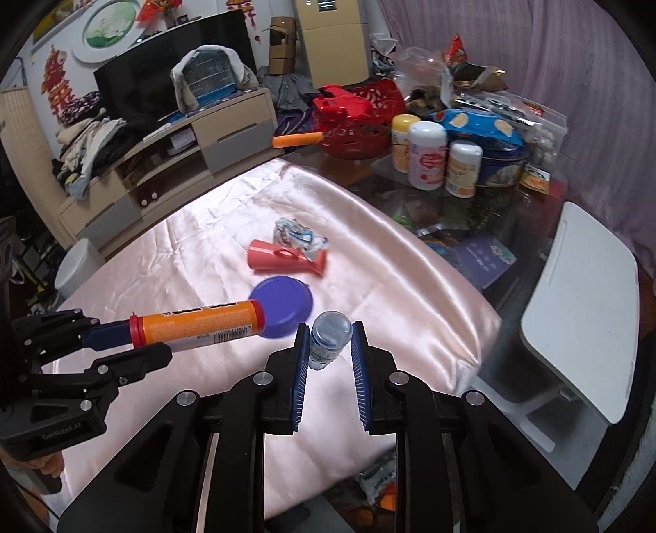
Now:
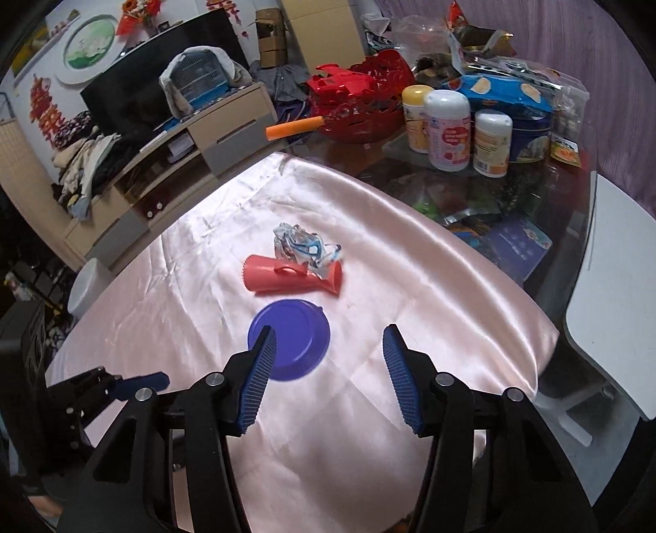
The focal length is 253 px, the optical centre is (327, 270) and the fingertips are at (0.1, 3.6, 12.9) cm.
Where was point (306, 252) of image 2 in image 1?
[301, 239]
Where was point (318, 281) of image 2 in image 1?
[307, 264]
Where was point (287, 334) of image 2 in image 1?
[278, 303]
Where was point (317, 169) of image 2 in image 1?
[313, 177]
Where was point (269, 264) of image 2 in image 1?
[269, 247]
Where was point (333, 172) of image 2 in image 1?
[327, 182]
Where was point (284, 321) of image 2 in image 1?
[277, 293]
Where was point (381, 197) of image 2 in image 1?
[363, 205]
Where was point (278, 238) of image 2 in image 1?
[278, 229]
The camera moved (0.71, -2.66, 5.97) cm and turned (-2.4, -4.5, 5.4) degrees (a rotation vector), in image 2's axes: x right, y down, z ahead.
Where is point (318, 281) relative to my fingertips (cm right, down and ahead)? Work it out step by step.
Same point in image 1: (307, 264)
Lens distortion: small
Without the rotation = (307, 264) rotated by (2.4, 4.5, -5.4) degrees = (326, 254)
Parallax in y = 254 - 281 = -27 px
Pixels from centre = 254 - 270 = -16 px
Depth = (focal length * move down - pixels from centre * move ahead) / parallax = (253 * (-2.66) - (-16) * 5.97) / (-27) = (-672.98 - (-95.52)) / (-27) = -577.46 / (-27) = 21.4 cm
Right of the camera = (x - centre x) * depth / focal length = (318 - 327) * 21.4 / 253 = -0.8 cm
Down from the camera = (y - centre y) * depth / focal length = (281 - 270) * 21.4 / 253 = 0.9 cm
Offset = (right, down, depth) - fingertips = (-0.8, 0.9, 21.4) - (0.1, 3.6, 12.9) = (-0.9, -2.7, 8.5) cm
Between the fingers? no
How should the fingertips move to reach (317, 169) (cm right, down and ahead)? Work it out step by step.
Same point in image 1: (313, 177)
Lens distortion: small
Without the rotation = (313, 177) rotated by (2.4, 4.5, -5.4) degrees = (323, 166)
Parallax in x = 323 - 317 = 6 px, too small to triangulate
Depth by eye ~ 33.2 cm
Right of the camera ~ -1.4 cm
Down from the camera ~ -14.1 cm
Offset = (right, down, depth) - fingertips = (-1.4, -14.1, 33.2) - (0.1, 3.6, 12.9) = (-1.5, -17.7, 20.3) cm
Between the fingers? no
